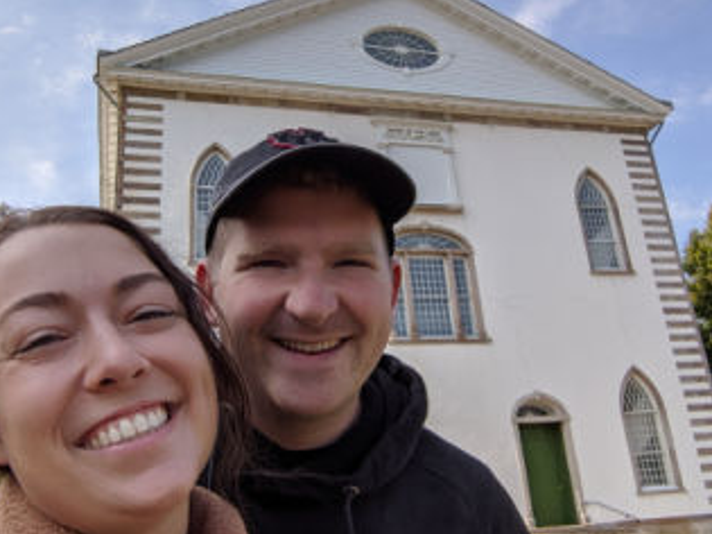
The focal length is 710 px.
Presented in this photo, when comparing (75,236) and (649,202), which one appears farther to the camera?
(649,202)

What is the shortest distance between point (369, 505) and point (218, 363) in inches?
25.6

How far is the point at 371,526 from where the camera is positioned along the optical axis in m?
2.08

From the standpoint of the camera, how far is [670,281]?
1708 cm

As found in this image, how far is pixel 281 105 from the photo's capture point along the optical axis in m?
16.0

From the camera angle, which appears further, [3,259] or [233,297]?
[233,297]

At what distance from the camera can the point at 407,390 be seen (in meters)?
2.50

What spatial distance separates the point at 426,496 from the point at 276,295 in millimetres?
763

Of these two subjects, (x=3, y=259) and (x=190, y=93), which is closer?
(x=3, y=259)

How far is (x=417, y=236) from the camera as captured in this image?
52.5 feet

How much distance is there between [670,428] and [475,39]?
1071cm

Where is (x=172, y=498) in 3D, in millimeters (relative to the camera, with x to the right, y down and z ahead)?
(-341, 429, 1341)

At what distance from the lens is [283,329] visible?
2.12 m

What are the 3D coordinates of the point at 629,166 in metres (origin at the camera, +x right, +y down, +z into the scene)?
(7.05, -2.62, 18.03)

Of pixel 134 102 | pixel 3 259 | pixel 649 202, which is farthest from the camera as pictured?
pixel 649 202

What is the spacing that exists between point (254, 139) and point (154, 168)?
88.7 inches

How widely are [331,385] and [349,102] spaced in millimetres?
14913

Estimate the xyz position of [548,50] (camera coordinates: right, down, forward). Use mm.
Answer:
(5082, -5728, 18369)

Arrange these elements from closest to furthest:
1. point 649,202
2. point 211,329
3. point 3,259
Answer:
1. point 3,259
2. point 211,329
3. point 649,202

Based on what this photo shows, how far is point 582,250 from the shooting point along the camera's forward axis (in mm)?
16751

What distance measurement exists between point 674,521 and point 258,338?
623 inches

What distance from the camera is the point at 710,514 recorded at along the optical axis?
15514mm

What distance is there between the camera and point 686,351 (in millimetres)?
16514
